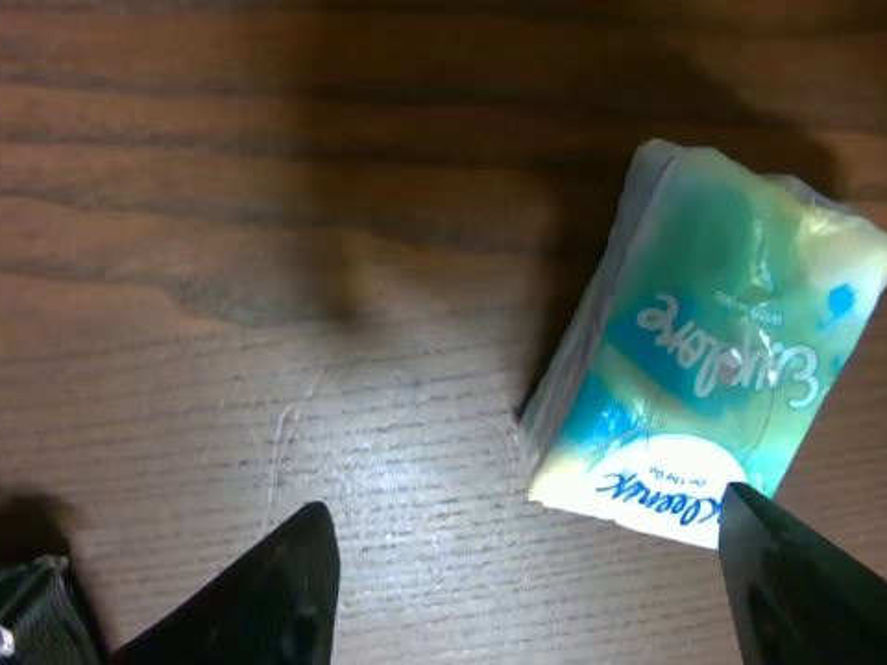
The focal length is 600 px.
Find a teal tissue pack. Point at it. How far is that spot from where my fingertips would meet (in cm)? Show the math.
Where the fingertips would meet: pixel (512, 550), depth ≈ 9.5 cm
Teal tissue pack: pixel (747, 268), depth ≈ 11.0 cm
Ahead = object depth - fingertip depth = 11.0 - 9.5 = 1.5 cm
Right of the fingertips ≈ 4.3 cm
Down from the fingertips ≈ -4.6 cm
Total distance = √(ahead² + right² + down²) = √(1.5² + 4.3² + (-4.6)²) = 6.5 cm
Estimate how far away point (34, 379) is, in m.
0.126
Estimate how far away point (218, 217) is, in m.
0.122
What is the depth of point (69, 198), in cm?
11.8
